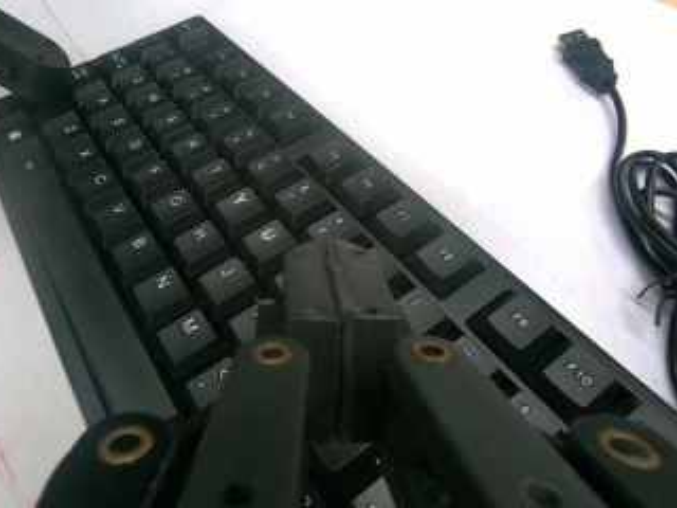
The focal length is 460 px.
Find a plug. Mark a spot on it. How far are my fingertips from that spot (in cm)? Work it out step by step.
Where the fingertips would meet: at (319, 280), depth ≈ 11.2 cm
Plug: at (584, 56), depth ≈ 22.7 cm
Forward = object depth − fingertip depth = 22.7 − 11.2 = 11.5 cm
Right of the fingertips ≈ 14.2 cm
Down from the fingertips ≈ -10.5 cm
Distance = √(forward² + right² + down²) = √(11.5² + 14.2² + (-10.5)²) = 21.1 cm
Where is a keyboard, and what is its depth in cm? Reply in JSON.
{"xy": [176, 174], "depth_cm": 18.1}
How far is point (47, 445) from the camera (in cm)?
13.7
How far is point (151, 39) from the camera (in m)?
0.231
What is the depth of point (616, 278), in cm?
16.1
